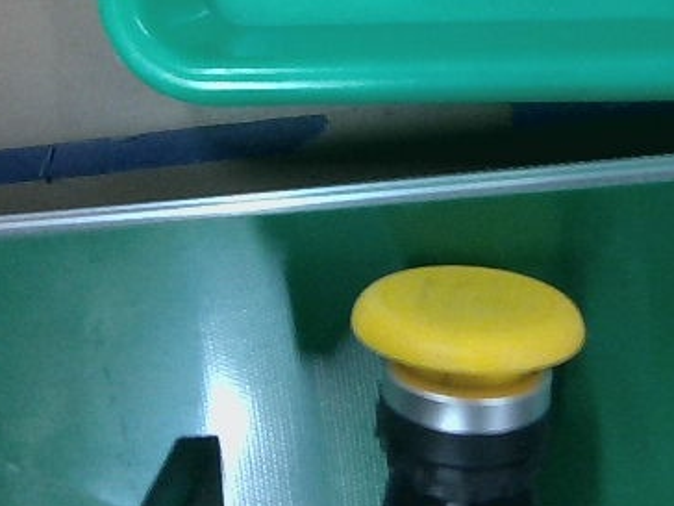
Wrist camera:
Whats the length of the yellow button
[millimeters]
It's about 43 mm long.
